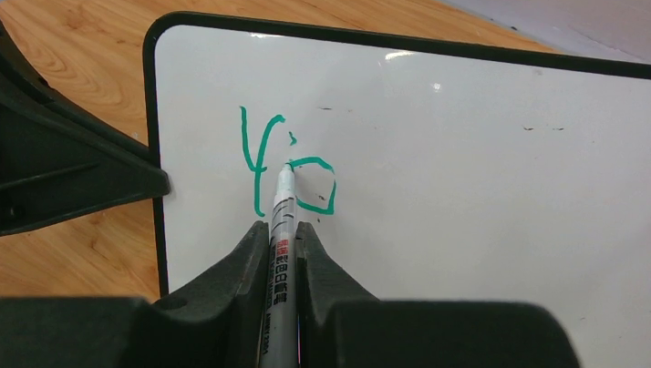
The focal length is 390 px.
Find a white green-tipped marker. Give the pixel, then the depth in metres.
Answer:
(281, 266), 0.116 metres

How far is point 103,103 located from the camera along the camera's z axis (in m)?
0.385

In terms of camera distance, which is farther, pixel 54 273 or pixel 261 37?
pixel 54 273

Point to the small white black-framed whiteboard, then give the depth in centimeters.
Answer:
[481, 175], 18.4 centimeters

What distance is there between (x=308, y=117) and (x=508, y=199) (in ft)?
0.332

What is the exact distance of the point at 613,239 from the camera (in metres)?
0.195

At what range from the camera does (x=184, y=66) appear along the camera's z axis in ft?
0.583

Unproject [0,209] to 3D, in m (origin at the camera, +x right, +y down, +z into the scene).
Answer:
(-0.151, 0.012, 0.170)

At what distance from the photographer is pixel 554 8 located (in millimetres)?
440

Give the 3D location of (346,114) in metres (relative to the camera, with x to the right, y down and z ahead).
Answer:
(0.009, -0.032, 0.179)

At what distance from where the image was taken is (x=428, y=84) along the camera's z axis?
6.65 inches

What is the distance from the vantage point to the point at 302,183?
0.643 feet

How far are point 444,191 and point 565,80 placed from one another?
6.6 cm

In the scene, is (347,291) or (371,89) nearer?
(347,291)

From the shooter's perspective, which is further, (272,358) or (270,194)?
(270,194)

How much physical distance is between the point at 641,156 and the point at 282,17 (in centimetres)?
38.0

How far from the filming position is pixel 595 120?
16.9 centimetres

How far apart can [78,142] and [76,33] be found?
0.344 metres

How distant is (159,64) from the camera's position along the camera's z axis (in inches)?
7.00
